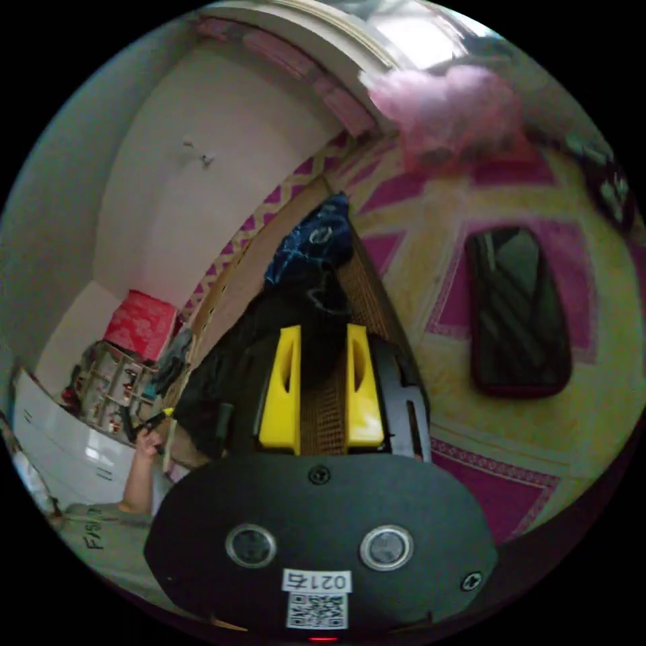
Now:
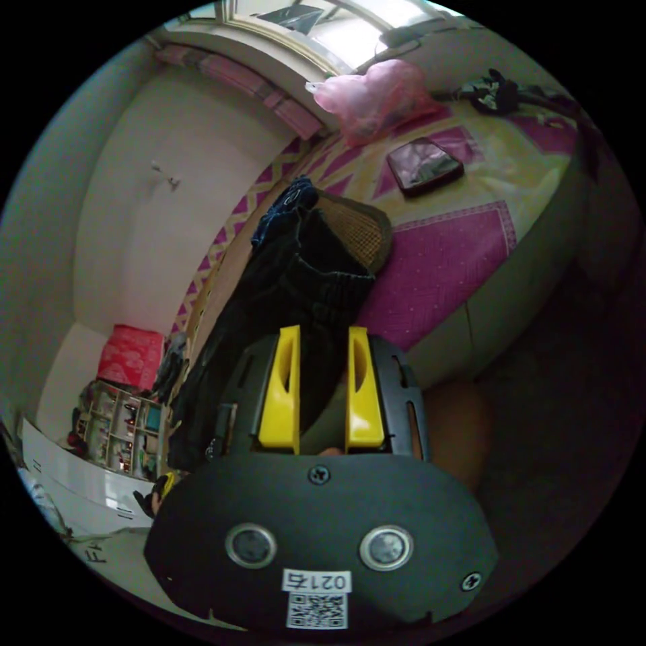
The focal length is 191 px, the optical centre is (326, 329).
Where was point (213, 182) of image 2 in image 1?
[248, 165]
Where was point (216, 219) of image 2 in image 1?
[246, 205]
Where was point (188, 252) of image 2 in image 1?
[212, 233]
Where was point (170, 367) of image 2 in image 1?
[171, 367]
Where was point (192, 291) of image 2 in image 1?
[211, 273]
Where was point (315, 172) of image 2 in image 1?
[359, 192]
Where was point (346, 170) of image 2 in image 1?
[400, 221]
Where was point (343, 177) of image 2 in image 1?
[393, 236]
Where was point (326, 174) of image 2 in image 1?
[371, 207]
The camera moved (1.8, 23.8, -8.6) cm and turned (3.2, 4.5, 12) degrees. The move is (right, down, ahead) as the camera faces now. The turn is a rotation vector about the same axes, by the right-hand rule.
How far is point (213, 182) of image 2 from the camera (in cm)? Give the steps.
Same point in image 1: (248, 165)
Lens distortion: too large to triangulate
Estimated depth ~ 145.0 cm
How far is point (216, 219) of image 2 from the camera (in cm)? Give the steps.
Same point in image 1: (246, 205)
Lens distortion: too large to triangulate
Estimated depth ~ 173.2 cm
